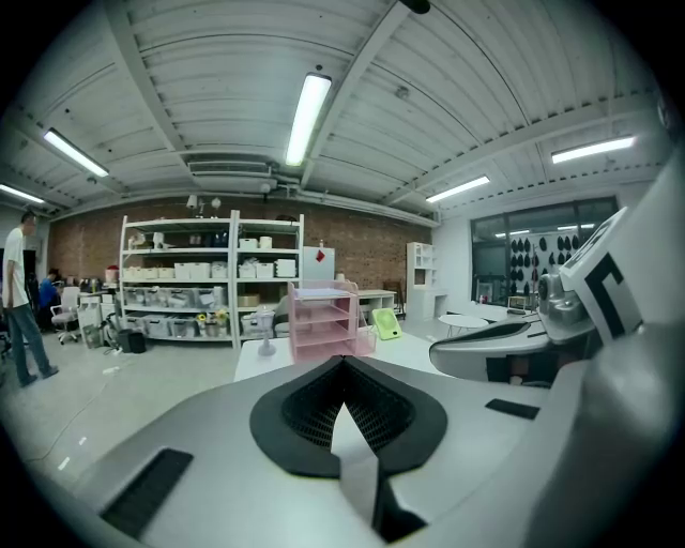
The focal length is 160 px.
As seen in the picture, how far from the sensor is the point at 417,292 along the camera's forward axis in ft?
11.682

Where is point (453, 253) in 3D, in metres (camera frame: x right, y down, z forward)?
(2.977, -0.619, 3.748)

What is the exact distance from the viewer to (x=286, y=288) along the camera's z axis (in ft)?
8.222

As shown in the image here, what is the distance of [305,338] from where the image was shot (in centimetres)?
55.3

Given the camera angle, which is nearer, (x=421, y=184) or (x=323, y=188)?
(x=421, y=184)

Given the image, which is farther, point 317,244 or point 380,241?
point 380,241

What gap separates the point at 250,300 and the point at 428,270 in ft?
13.500

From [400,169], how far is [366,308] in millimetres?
2770

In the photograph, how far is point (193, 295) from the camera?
1749 mm

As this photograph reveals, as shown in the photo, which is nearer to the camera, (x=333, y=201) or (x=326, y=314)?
(x=326, y=314)

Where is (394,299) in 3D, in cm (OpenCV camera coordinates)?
(132.0, 55.6, 382.5)

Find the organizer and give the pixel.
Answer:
(321,321)

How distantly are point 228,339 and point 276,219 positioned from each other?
6.246ft

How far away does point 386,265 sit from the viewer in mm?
3751

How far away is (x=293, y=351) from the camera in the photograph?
1.818 feet

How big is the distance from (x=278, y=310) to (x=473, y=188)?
4312 mm

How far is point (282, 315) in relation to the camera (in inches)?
83.85

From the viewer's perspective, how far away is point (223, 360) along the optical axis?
5.507ft
